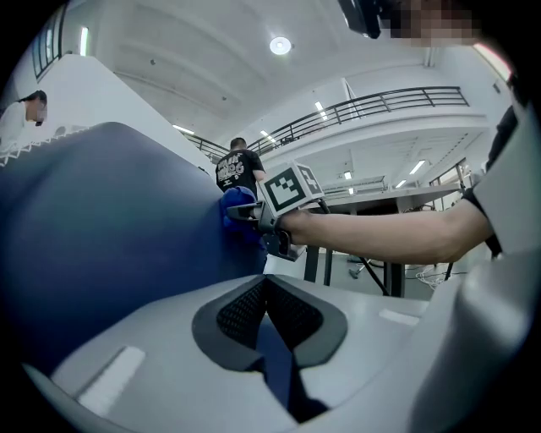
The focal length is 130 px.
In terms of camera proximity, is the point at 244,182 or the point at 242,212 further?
the point at 244,182

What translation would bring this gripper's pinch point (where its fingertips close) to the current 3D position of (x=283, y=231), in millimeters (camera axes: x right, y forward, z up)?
(21, 123, 22)

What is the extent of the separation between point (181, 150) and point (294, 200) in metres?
2.469

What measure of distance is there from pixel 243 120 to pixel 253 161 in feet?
16.245

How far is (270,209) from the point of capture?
0.667 ft

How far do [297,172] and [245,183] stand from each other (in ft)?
2.688

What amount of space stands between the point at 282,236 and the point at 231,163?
3.107 feet

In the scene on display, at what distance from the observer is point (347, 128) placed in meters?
2.157

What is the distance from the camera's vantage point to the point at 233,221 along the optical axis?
0.913ft

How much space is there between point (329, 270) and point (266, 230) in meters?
0.828

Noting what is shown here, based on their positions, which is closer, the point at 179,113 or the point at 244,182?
the point at 244,182

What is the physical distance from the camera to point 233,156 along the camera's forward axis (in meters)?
1.003

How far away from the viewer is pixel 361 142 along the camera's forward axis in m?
2.174

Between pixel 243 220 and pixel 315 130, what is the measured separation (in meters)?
3.644

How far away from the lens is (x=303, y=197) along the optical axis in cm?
18.3

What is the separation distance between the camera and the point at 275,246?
0.785 ft

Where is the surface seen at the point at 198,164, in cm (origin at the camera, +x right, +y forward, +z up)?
(-127.2, 208.0, 91.7)

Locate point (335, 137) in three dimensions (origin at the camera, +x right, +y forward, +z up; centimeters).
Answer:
(149.9, 238.9, 171.8)

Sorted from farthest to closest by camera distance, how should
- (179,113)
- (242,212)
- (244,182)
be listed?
(179,113) → (244,182) → (242,212)

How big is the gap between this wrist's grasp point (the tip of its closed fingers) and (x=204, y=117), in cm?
702.9

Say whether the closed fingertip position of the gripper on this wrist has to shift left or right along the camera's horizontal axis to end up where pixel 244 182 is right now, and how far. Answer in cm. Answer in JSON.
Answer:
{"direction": "left", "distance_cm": 18.5}

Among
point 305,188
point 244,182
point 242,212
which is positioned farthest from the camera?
point 244,182

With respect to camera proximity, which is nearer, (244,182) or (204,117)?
(244,182)

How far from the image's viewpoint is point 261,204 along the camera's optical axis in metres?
0.232

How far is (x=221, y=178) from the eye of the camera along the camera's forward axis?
103.6cm

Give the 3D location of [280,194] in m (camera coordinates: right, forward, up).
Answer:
(0.019, 0.196, 0.031)
